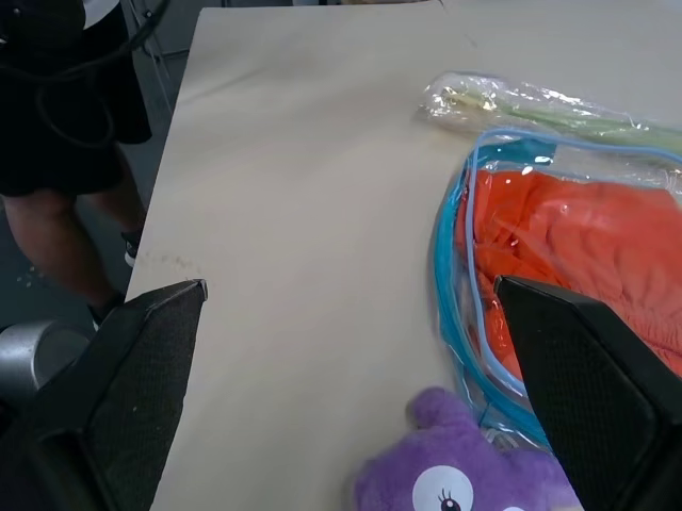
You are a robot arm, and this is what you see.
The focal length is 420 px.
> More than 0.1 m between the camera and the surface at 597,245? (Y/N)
Y
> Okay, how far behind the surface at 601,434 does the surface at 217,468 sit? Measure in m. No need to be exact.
About 0.14 m.
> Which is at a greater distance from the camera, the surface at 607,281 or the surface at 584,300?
The surface at 607,281 is further away.
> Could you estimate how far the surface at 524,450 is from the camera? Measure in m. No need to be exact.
Roughly 0.19 m from the viewpoint.
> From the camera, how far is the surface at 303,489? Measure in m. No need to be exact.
Estimated at 0.20 m.
